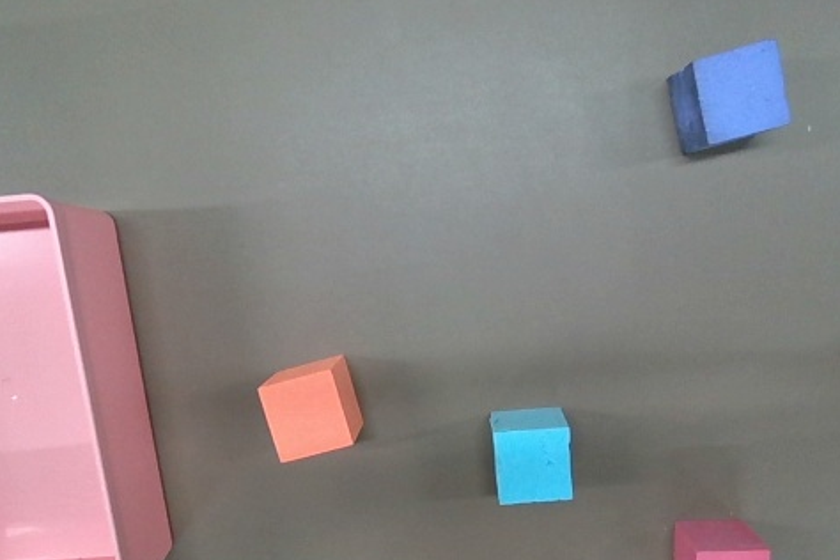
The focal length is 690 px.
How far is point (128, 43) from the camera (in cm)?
53.1
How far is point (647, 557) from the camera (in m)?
0.604
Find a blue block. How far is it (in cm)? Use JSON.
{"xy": [729, 94], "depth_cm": 47.4}
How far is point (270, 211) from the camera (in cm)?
55.4
